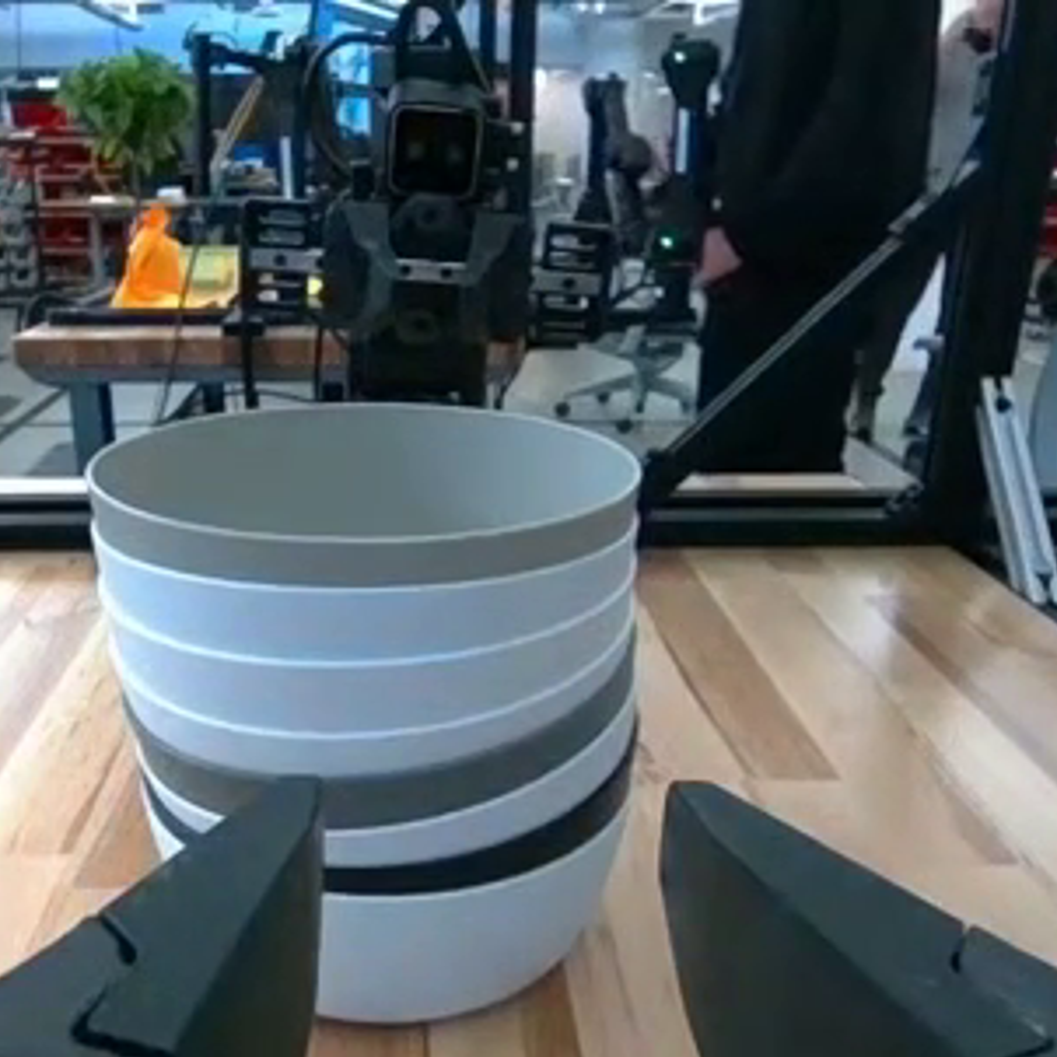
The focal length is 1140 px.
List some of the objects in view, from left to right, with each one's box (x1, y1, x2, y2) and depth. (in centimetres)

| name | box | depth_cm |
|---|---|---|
| wooden workbench | [14, 326, 525, 472] | 170.7 |
| green potted plant | [60, 49, 192, 196] | 198.4 |
| gray bowl | [84, 402, 640, 588] | 39.5 |
| white bowl | [94, 528, 637, 662] | 27.6 |
| white bowl | [108, 584, 634, 735] | 28.2 |
| orange plastic object | [112, 203, 186, 308] | 202.5 |
| white bowl | [116, 620, 634, 777] | 29.7 |
| white bowl | [140, 700, 637, 868] | 31.2 |
| white bowl | [318, 808, 630, 1026] | 32.2 |

